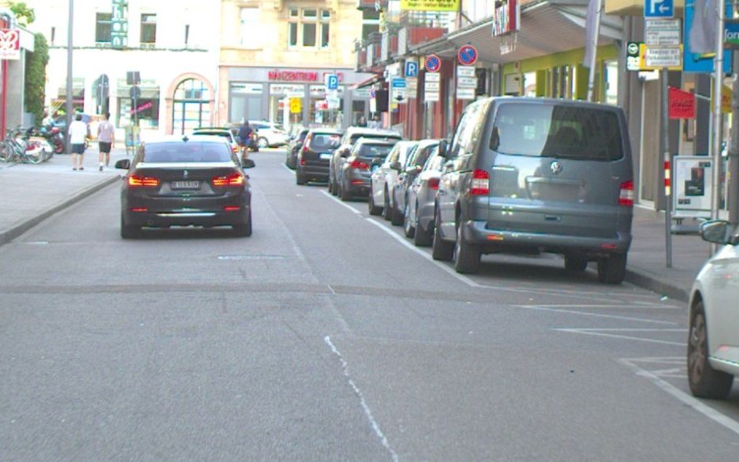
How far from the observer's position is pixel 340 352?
1803 cm

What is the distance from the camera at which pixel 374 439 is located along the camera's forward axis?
521 inches

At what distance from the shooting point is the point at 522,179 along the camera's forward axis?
97.8 ft

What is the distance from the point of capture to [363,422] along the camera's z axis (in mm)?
14031

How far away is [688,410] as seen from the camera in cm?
1551

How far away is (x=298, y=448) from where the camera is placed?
13.0 metres

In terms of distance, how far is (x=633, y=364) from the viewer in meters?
18.4

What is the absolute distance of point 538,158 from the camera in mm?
29805
